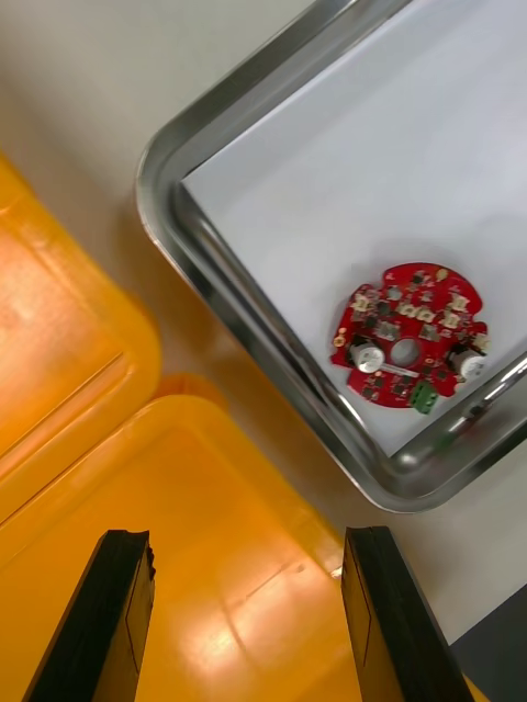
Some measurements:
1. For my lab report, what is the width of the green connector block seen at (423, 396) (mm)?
It's about 14 millimeters across.
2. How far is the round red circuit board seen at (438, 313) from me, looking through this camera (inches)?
Looks like 9.8 inches.
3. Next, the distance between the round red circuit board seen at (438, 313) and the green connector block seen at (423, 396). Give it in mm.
Close to 51 millimeters.
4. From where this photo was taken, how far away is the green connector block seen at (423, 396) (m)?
Approximately 0.260 meters.
